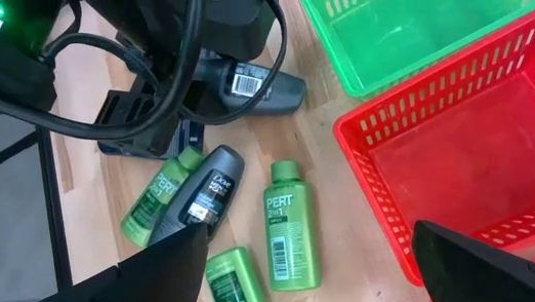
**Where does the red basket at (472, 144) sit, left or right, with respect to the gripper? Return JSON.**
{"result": "right"}

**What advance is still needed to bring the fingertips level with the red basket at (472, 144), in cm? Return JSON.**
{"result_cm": 13.8}

